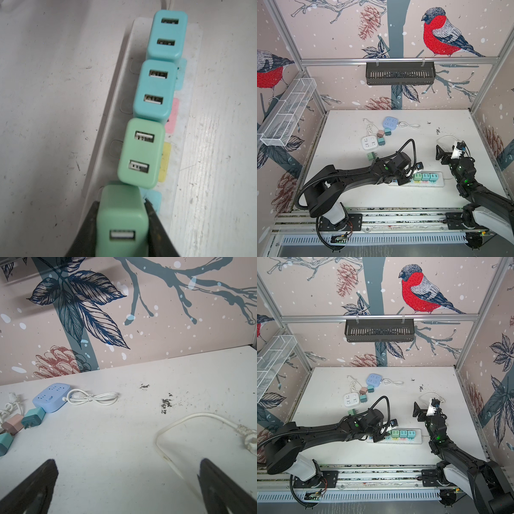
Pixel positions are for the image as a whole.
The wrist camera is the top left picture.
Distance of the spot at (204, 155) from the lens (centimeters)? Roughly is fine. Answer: 16
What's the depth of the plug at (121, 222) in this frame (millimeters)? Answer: 72
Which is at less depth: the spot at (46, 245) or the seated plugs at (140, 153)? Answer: seated plugs at (140, 153)
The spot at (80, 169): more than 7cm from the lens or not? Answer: yes
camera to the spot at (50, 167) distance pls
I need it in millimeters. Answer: 172
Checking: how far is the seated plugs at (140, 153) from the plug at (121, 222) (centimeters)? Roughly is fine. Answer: 4
